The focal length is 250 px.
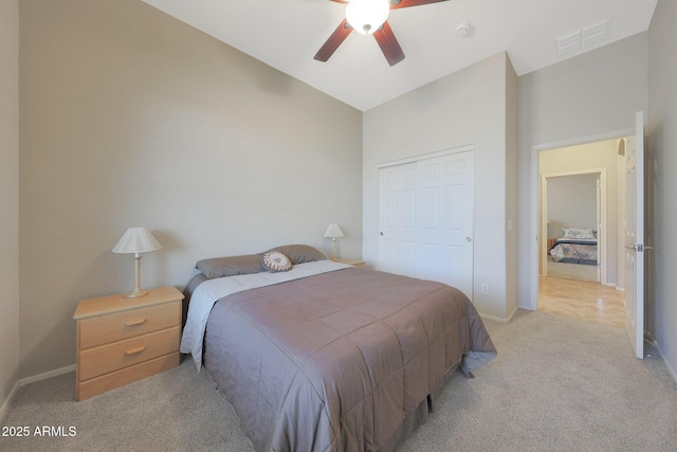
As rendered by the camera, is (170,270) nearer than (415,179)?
Yes

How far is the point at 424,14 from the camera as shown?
213cm

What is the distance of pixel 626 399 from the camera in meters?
1.56

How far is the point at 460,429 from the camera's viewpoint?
1.36 meters

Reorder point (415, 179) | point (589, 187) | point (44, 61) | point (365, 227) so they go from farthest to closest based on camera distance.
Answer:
point (589, 187) > point (365, 227) > point (415, 179) > point (44, 61)

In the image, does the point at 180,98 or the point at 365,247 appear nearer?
the point at 180,98

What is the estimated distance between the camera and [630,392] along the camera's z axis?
5.32 ft

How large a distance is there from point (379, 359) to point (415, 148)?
300cm

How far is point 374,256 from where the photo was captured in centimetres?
401

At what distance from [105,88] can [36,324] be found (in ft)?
5.93

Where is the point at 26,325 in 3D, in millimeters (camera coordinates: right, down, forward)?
(-2136, 682, 1695)

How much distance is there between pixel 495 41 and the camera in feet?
8.20

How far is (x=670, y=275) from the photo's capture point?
1873 mm

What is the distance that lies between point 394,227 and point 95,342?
3324 millimetres

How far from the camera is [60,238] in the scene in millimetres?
1796

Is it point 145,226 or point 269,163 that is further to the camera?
point 269,163

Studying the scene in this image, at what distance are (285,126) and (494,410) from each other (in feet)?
10.7

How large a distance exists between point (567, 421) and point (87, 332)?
9.50 feet

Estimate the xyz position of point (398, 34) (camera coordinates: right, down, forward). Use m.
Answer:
(0.58, -1.85, 2.39)

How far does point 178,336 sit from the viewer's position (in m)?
1.89

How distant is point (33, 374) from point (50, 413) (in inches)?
20.6

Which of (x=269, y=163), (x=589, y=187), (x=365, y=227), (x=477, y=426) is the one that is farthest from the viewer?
(x=589, y=187)

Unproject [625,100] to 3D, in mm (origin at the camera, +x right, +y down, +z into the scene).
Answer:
(2901, -1272, 2498)
